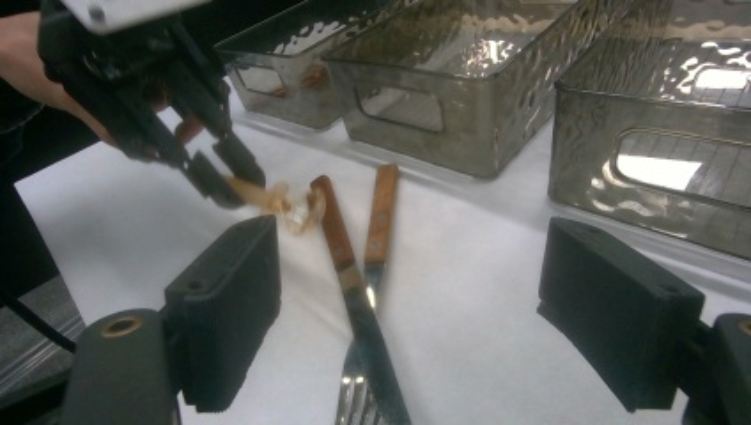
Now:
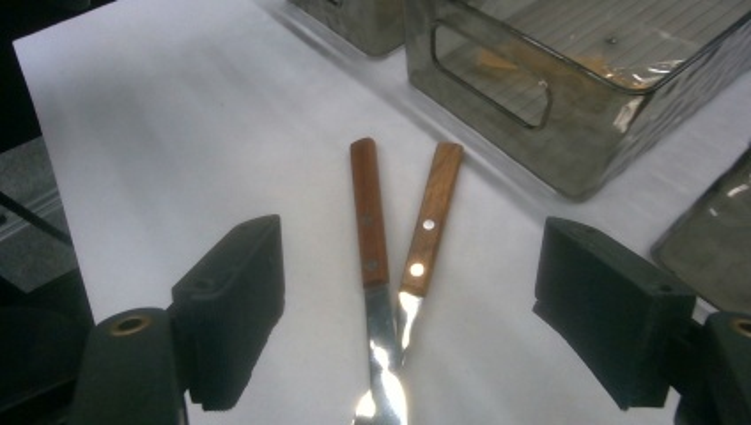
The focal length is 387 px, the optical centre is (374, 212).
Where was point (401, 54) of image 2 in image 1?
[340, 122]
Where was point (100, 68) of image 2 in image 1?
[93, 184]
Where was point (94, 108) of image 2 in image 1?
[90, 212]
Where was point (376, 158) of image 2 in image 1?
[332, 187]
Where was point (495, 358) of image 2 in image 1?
[451, 293]
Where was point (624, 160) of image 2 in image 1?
[511, 141]
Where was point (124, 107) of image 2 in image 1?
[117, 205]
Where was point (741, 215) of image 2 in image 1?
[574, 132]
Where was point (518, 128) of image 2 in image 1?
[431, 138]
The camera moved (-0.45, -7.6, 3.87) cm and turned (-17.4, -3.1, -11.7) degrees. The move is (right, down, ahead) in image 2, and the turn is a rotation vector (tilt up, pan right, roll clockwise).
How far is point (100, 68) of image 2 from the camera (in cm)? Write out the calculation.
Match in image 1: (93, 184)
Lens distortion: small
Without the rotation = (93, 184) rotated by (17.4, 3.1, 11.7) degrees = (124, 4)
Shift in y = 4 - 68 = -64 px
Pixels from centre = 4 - 212 = -208 px
Depth = (focal length * move down - pixels from centre * move ahead) / shift = (387 * (-7.6) - (-208) * 3.87) / (-64) = (-2941.2 - (-804.96)) / (-64) = -2136.24 / (-64) = 33.4 cm
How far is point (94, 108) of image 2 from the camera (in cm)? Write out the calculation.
Match in image 1: (90, 212)
Lens distortion: small
Without the rotation = (90, 212) rotated by (17.4, 3.1, 11.7) degrees = (121, 35)
Shift in y = 35 - 108 = -73 px
Pixels from centre = 35 - 212 = -177 px
Depth = (focal length * move down - pixels from centre * move ahead) / shift = (387 * (-7.6) - (-177) * 3.87) / (-73) = (-2941.2 - (-684.99)) / (-73) = -2256.21 / (-73) = 30.9 cm
